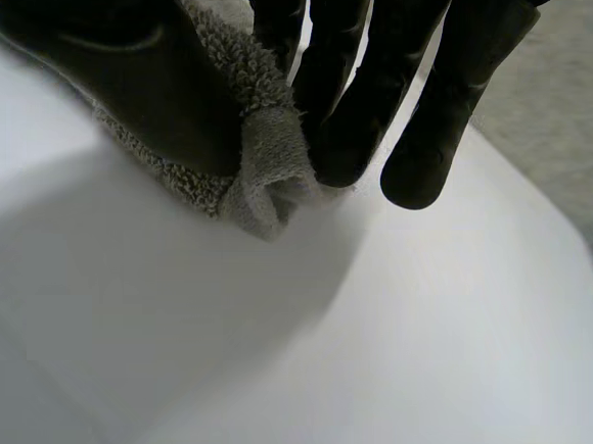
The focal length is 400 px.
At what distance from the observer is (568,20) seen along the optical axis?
0.448 meters

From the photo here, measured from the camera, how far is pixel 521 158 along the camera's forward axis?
1.725 ft

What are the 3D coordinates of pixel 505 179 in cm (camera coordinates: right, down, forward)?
(24.4, -5.0, 47.4)

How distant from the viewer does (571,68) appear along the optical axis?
466 millimetres

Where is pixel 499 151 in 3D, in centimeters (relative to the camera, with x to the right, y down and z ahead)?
(26.6, -9.3, 53.0)

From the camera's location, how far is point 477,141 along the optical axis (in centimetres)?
49.4

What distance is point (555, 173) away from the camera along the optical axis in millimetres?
517

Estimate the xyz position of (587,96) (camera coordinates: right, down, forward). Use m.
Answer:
(0.339, -0.147, 0.471)

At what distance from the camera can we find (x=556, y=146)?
505 millimetres

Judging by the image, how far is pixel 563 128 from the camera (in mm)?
493

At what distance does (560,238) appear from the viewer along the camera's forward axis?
46.4cm

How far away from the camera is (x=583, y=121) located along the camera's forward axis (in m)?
0.483
